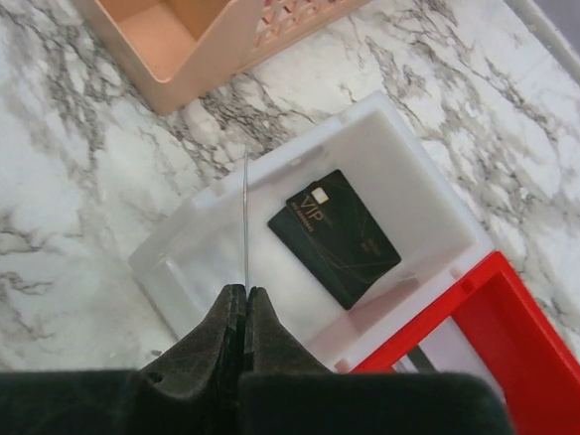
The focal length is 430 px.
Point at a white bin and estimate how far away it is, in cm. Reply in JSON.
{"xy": [195, 260], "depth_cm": 29.3}
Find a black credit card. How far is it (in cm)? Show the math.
Position in the image: (324, 223)
Endpoints: (298, 192), (377, 278)
Apparent size = √((377 - 298)² + (278 - 192)²) = 117 px
Physical size ≈ 8.5 cm
Depth = focal length · physical size / apparent size = 430 · 8.5 / 117 = 31.2 cm
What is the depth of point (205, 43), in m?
0.263
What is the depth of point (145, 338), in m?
0.275
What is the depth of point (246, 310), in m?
0.117
